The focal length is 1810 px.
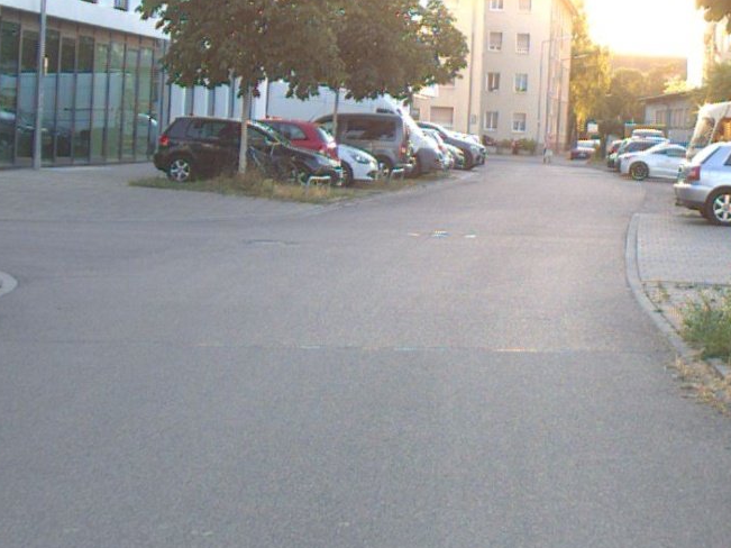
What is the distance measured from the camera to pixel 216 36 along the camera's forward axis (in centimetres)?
3638

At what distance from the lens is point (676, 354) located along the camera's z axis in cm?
1352

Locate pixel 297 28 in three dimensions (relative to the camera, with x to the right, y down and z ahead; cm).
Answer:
(-139, -480, 3711)

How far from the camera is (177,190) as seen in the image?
37110 millimetres

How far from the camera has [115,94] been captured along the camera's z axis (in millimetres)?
56175

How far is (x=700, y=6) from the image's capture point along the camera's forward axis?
37.8 feet

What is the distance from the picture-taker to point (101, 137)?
56403 mm

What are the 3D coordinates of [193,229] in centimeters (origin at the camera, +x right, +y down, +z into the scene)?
(-259, -65, 2776)

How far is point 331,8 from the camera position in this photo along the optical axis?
3837cm

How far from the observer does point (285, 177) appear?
126 feet

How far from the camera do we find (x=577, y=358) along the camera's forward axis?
519 inches
